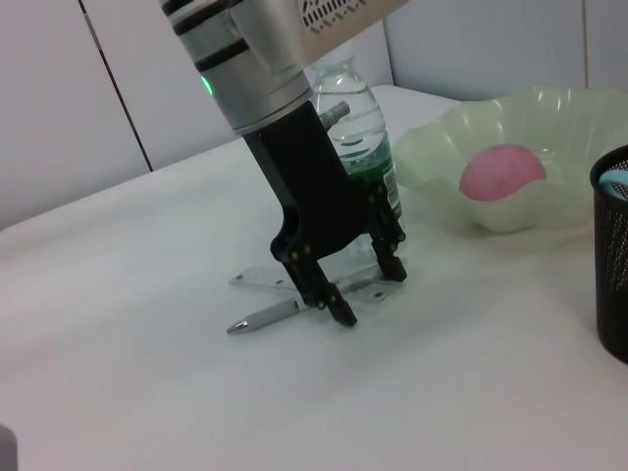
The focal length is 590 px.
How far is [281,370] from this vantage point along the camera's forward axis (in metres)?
0.403

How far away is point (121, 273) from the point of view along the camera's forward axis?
1.928ft

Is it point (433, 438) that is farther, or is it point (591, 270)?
point (591, 270)

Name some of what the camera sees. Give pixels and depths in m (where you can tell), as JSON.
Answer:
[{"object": "pen", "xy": [266, 314], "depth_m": 0.450}, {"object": "clear ruler", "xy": [257, 280]}, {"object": "bottle", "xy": [355, 129], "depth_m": 0.444}, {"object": "pale green fruit plate", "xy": [559, 109], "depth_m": 0.558}, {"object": "peach", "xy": [502, 172], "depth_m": 0.462}]

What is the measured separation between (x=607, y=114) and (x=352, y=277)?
10.52 inches

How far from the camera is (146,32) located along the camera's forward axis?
791 millimetres

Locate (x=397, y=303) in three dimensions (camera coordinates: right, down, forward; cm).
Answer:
(5.7, 4.9, 43.6)

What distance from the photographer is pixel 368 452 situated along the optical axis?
12.82 inches

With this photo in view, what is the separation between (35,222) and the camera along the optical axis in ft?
2.532

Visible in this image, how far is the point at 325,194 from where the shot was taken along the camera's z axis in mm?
371

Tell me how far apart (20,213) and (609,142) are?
2.358 feet

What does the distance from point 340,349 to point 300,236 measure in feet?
0.290

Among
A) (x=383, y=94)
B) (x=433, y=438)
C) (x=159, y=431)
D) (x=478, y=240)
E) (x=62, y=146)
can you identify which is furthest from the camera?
(x=383, y=94)

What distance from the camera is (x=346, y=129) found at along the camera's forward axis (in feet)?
1.455

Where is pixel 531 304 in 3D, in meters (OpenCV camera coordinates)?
(0.141, 0.045, 0.400)

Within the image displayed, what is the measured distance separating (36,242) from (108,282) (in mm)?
188

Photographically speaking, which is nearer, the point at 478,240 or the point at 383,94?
the point at 478,240

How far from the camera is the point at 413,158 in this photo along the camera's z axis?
555 millimetres
